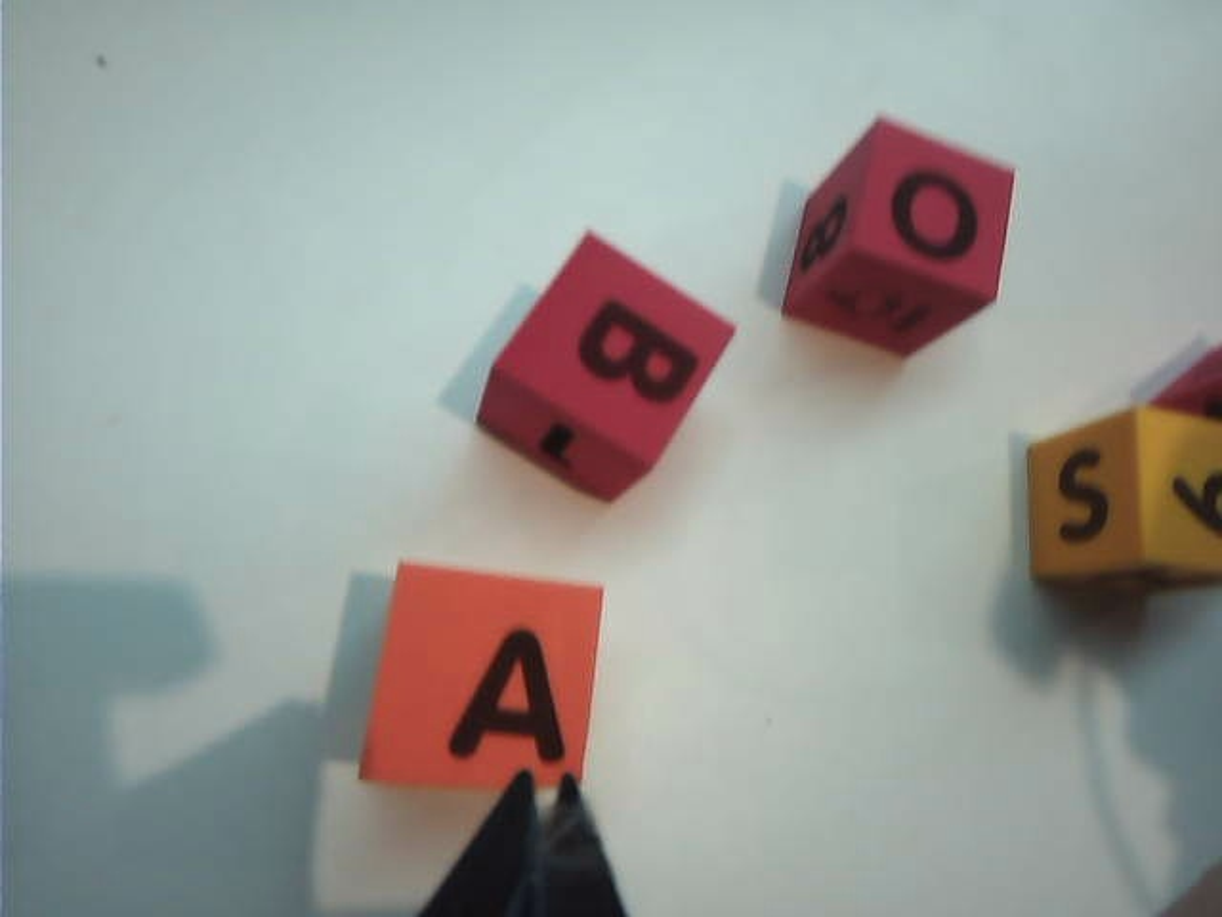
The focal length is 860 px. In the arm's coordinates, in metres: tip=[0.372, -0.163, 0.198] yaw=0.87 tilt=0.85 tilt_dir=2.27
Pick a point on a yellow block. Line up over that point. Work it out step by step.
Yellow block: at (1121, 488)
Going straight down, the gripper lands at: (489, 778)
Error right in the image ≈ 0.189 m
Error up in the image ≈ 0.089 m
Image right, in the arm's axes = (cos(yaw), sin(yaw)) = (cos(0.87), sin(0.87)) = (0.645, 0.764)
Image up, in the arm's axes = (-sin(yaw), cos(yaw)) = (-0.764, 0.645)
Move = error right × image right + error up × image up = 0.189 × (0.645, 0.764) + 0.089 × (-0.764, 0.645) = (0.054, 0.202) m
Goal = tip + move = (0.372, -0.163) + (0.054, 0.202) = (0.426, 0.039) m
Length of the move = √(0.054² + 0.202²) = 0.209 m
Lined up to begin with (within 0.02 m)? 0.209 ≥ 0.02, so no
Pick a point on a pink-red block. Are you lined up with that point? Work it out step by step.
Pink-red block: at (1194, 392)
Going straight down, the gripper lands at: (489, 778)
Error right in the image ≈ 0.245 m
Error up in the image ≈ 0.136 m
Image right, in the arm's axes = (cos(yaw), sin(yaw)) = (cos(0.87), sin(0.87)) = (0.645, 0.764)
Image up, in the arm's axes = (-sin(yaw), cos(yaw)) = (-0.764, 0.645)
Move = error right × image right + error up × image up = 0.245 × (0.645, 0.764) + 0.136 × (-0.764, 0.645) = (0.054, 0.275) m
Goal = tip + move = (0.372, -0.163) + (0.054, 0.275) = (0.426, 0.112) m
Length of the move = √(0.054² + 0.275²) = 0.280 m
Lined up (within 0.02 m)? 0.280 ≥ 0.02, so no
